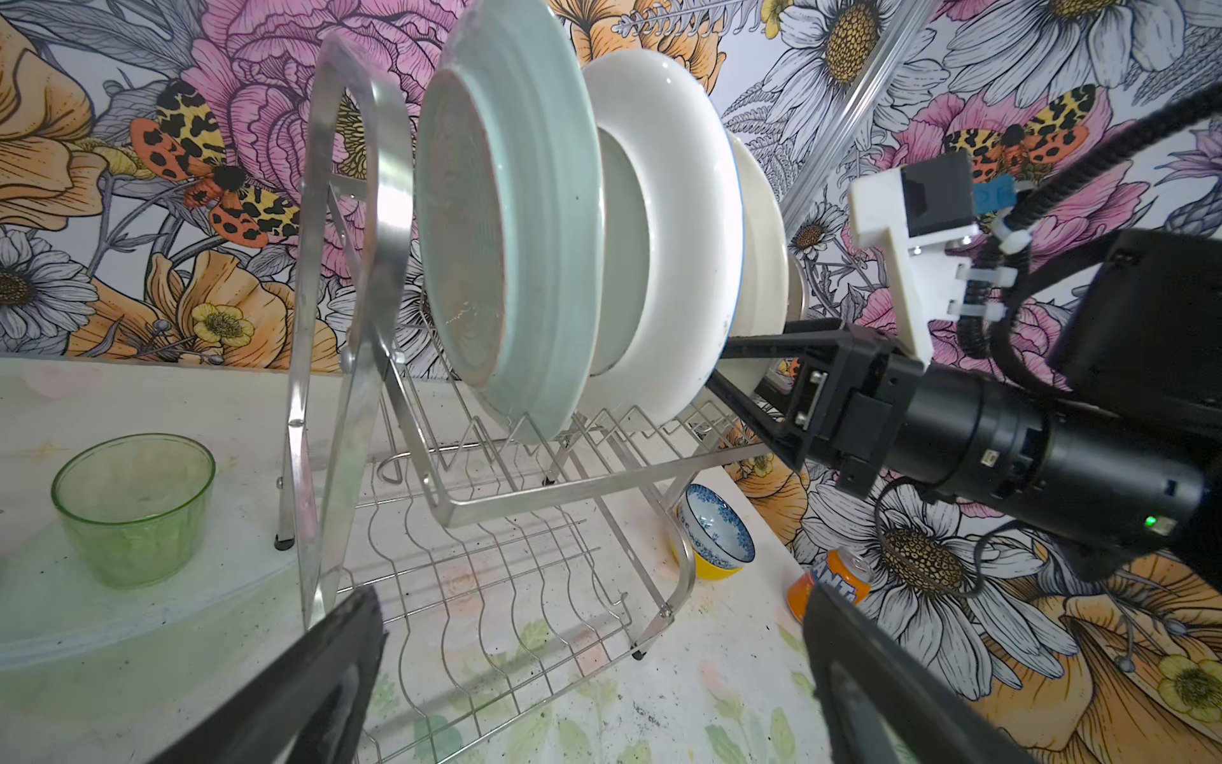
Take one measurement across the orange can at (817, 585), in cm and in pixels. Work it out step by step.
Real size ≈ 11.9 cm
Edges: (786, 595), (870, 569)
Size in the image = sqrt((870 - 786)^2 + (595 - 569)^2) = 88 px
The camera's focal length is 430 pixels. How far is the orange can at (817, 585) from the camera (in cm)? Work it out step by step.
Distance from the camera = focal length * real size / size in the image = 430 * 11.9 / 88 = 58.1 cm
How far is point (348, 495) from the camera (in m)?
0.196
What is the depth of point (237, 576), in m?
0.376
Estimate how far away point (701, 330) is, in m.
0.195
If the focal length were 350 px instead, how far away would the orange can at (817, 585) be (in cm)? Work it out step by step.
Distance from the camera = focal length * real size / size in the image = 350 * 11.9 / 88 = 47.3 cm
